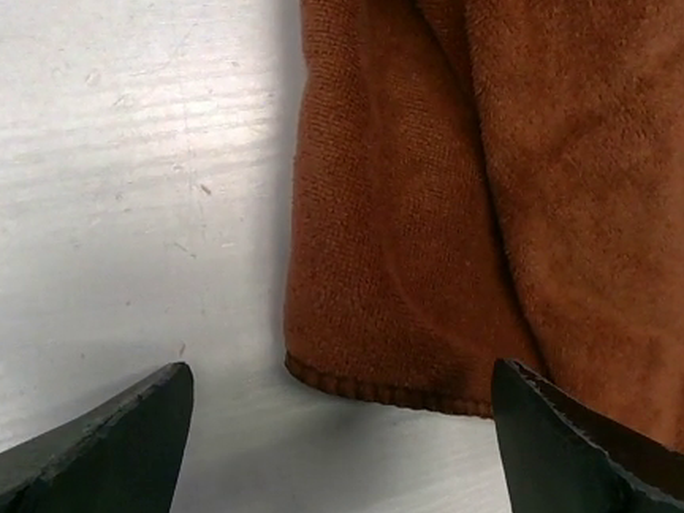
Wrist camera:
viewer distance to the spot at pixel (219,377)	158 millimetres.
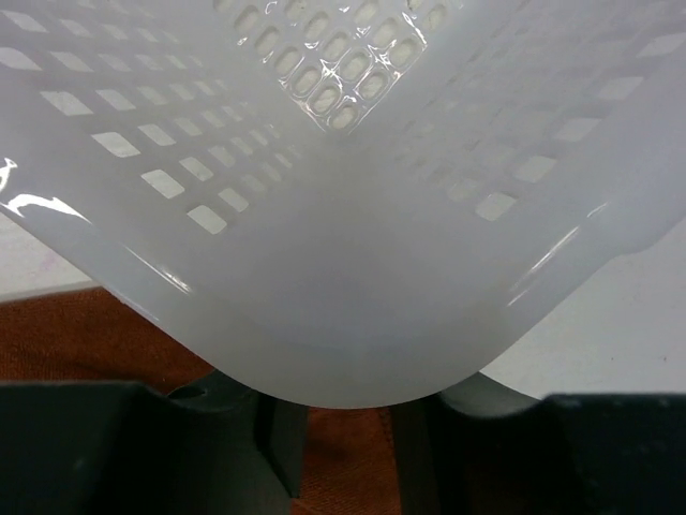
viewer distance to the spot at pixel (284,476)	105 millimetres.
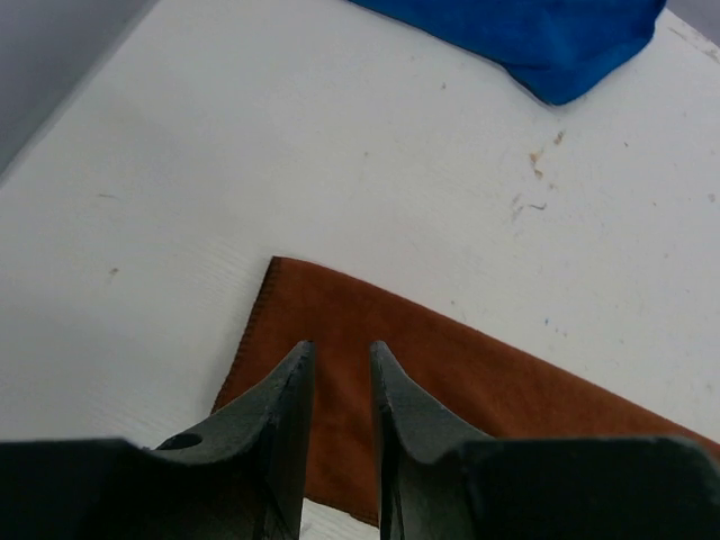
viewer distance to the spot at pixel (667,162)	389 millimetres.
